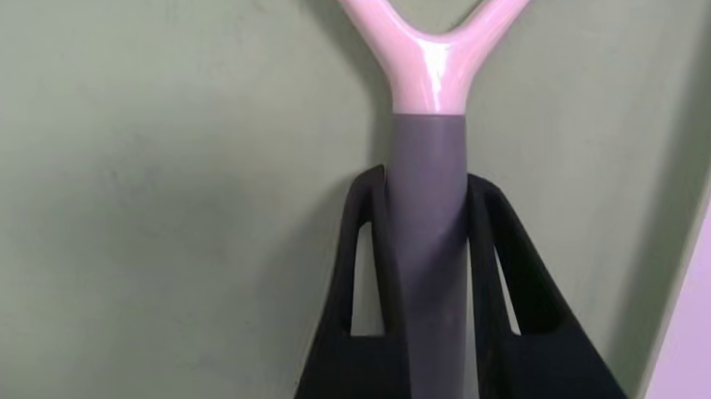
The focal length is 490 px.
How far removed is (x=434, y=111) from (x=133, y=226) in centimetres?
8.6

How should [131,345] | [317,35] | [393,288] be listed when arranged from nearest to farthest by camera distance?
[393,288] → [317,35] → [131,345]

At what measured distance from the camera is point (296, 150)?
128mm

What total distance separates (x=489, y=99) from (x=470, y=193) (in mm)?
29

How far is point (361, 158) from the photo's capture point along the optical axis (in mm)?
128

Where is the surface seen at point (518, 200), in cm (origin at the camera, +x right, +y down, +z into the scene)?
(4.4, 0.0, 12.9)

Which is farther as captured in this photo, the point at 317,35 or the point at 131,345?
the point at 131,345

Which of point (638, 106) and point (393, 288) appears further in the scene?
point (638, 106)

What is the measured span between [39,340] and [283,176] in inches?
3.36

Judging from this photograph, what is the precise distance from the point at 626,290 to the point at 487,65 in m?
0.08

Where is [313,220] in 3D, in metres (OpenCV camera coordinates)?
(-0.011, 0.006, 0.132)

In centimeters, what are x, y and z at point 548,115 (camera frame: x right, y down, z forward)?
(5.0, -2.2, 12.4)

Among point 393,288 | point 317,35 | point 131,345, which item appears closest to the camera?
point 393,288

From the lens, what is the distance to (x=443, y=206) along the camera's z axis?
0.349 ft

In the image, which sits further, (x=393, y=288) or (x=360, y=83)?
(x=360, y=83)

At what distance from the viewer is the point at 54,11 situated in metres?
0.12

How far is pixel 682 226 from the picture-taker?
12.8cm

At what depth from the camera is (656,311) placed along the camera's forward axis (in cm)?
13.4

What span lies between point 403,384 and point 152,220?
0.09m

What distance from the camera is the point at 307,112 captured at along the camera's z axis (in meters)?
0.13

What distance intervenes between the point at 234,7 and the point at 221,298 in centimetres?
7.7

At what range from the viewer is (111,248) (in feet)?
0.45

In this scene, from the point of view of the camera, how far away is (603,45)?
11.9cm
